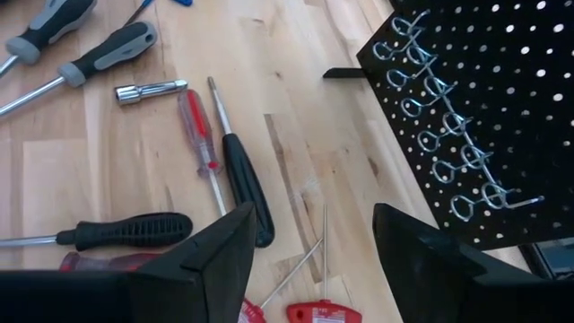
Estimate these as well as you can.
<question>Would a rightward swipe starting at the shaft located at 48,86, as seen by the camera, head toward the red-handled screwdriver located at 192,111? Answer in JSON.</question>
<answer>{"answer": "yes"}</answer>
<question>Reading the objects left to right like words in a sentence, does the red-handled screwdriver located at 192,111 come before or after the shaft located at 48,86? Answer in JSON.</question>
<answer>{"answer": "after"}</answer>
